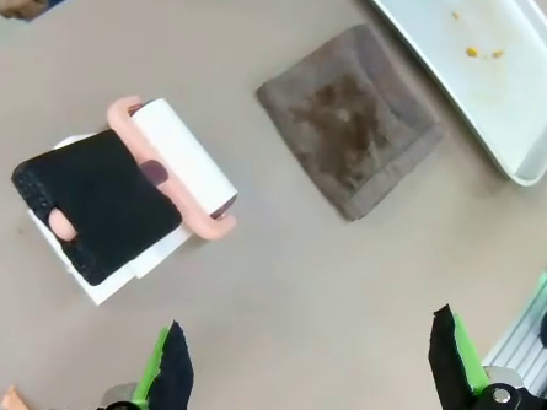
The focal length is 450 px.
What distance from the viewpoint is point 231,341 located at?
0.390 m

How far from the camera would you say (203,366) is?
0.380m

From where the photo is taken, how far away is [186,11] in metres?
0.422

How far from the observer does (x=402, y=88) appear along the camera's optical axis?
18.21 inches

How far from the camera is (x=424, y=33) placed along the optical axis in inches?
20.06

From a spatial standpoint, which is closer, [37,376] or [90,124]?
[37,376]

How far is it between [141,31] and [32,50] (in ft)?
0.365

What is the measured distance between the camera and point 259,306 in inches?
15.87

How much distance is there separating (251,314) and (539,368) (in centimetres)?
60.3

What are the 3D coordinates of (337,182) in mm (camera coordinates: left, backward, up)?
(-62, -429, 22)

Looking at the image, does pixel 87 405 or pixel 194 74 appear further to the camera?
pixel 194 74

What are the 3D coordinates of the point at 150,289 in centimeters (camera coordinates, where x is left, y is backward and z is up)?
(10.7, -37.6, -7.4)

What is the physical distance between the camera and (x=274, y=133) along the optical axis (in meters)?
0.432

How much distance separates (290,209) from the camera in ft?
1.396

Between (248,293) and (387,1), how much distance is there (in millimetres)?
383

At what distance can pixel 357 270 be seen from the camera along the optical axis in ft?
1.434

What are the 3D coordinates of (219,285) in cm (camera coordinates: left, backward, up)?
(4.8, -39.5, -7.2)

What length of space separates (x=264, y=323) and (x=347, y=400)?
12.0 cm

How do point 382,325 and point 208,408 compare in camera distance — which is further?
point 382,325

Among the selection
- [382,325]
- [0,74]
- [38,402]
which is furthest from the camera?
[382,325]

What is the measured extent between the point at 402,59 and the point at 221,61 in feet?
0.713

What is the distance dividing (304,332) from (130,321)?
16.0 cm

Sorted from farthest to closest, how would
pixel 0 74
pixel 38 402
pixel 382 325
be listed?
1. pixel 382 325
2. pixel 0 74
3. pixel 38 402
